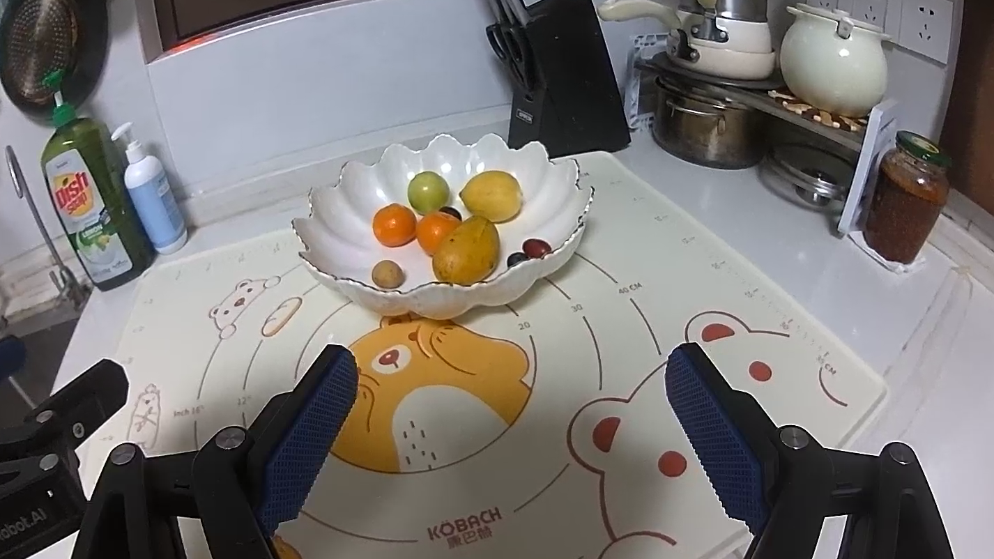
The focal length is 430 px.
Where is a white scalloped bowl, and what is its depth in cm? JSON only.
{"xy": [338, 195], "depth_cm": 45.0}
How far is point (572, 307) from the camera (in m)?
0.369
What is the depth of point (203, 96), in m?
0.450
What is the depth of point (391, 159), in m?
0.504
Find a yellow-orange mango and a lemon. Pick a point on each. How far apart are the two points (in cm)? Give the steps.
Yellow-orange mango: at (467, 251), depth ≈ 36.5 cm
Lemon: at (491, 195), depth ≈ 43.8 cm
Gap in the image plane ≈ 5.6 cm
Depth gap = 43.8 - 36.5 = 7.3 cm
Distance = sqrt(gap in the image plane^2 + depth gap^2) = sqrt(5.6^2 + 7.3^2) = 9.2 cm
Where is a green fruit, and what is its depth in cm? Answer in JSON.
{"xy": [426, 190], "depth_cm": 46.7}
